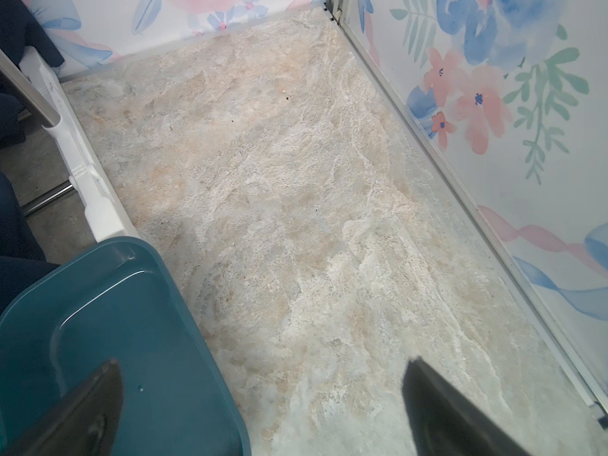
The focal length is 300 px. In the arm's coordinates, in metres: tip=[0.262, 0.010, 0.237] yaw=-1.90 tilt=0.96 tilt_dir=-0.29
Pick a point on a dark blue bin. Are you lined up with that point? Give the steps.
Dark blue bin: pixel (105, 309)
Where the gripper would land if lowered vertically: (285, 378)
Error right in the picture ~ -0.197 m
Error up in the picture ~ 0.061 m
Picture right, in the arm's axes = (cos(yaw), sin(yaw)) = (cos(-1.90), sin(-1.90)) = (-0.323, -0.946)
Picture up, in the arm's axes = (-sin(yaw), cos(yaw)) = (0.946, -0.323)
Move = error right * picture right + error up * picture up = -0.197 * (-0.323, -0.946) + 0.061 * (0.946, -0.323) = (0.121, 0.167) m
New position = tip + move = (0.262, 0.010) + (0.121, 0.167) = (0.383, 0.177) m
Distance to move = sqrt(0.121**2 + 0.167**2) = 0.206 m
Lined up (within 0.02 m)? 0.206 >= 0.02, so no
